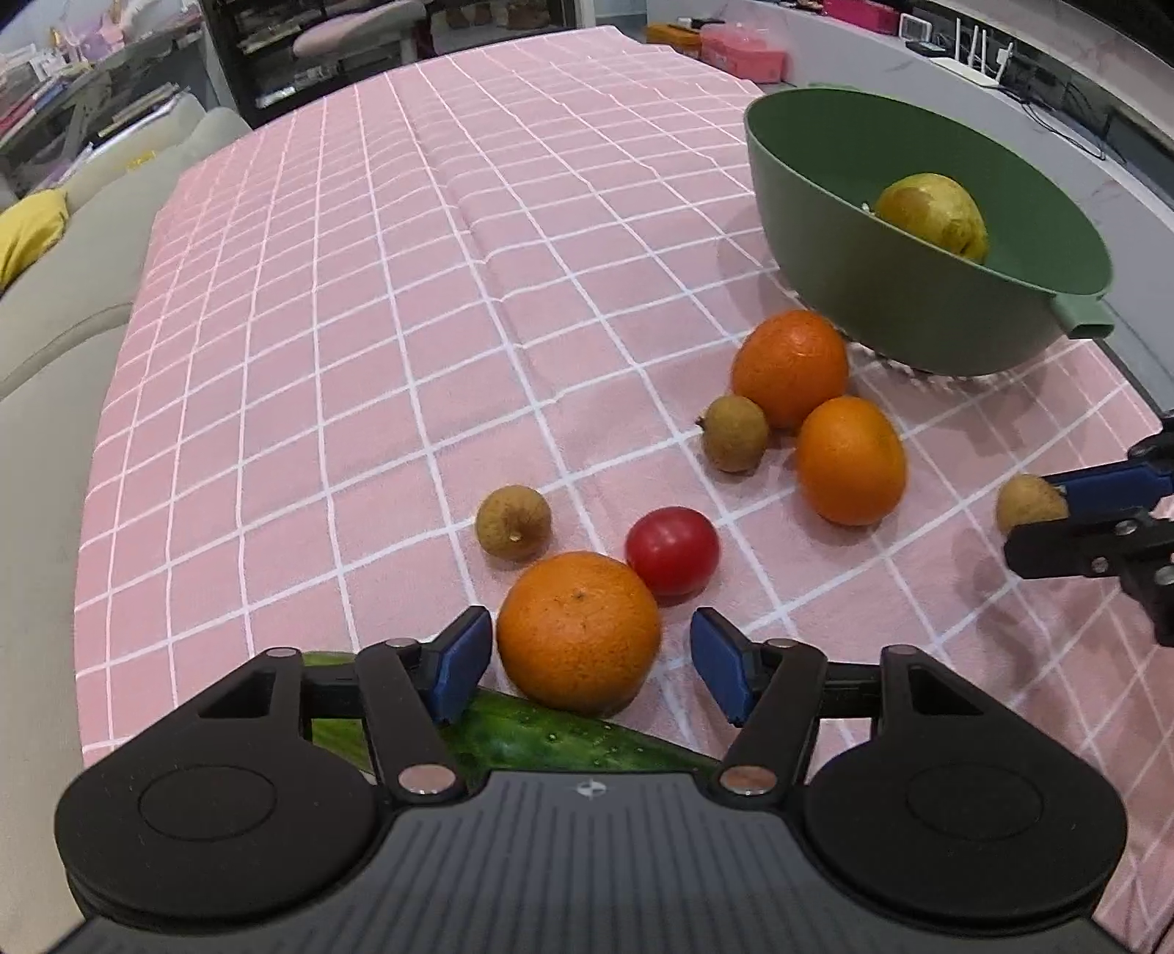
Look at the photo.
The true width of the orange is four centimetres.
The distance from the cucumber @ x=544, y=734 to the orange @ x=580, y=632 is three centimetres.
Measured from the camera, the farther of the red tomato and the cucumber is the red tomato.
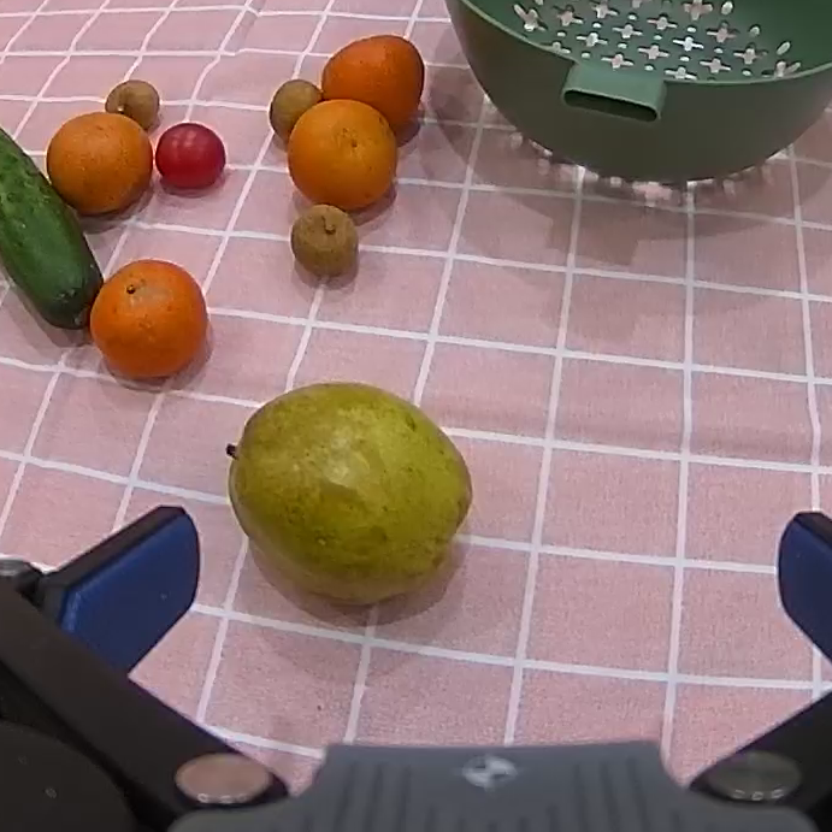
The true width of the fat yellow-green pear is seven centimetres.
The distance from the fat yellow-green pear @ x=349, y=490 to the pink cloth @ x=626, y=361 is thirteen centimetres.
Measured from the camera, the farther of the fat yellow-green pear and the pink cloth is the pink cloth.
